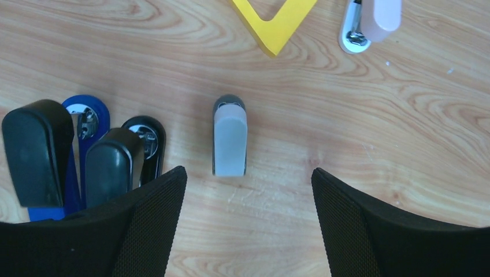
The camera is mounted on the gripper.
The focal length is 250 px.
the tiny pink stapler forward separation from the jaw tips along the gripper's pointing direction = 100 millimetres.
hand lateral shift for the tiny pink stapler = Right by 86 millimetres.
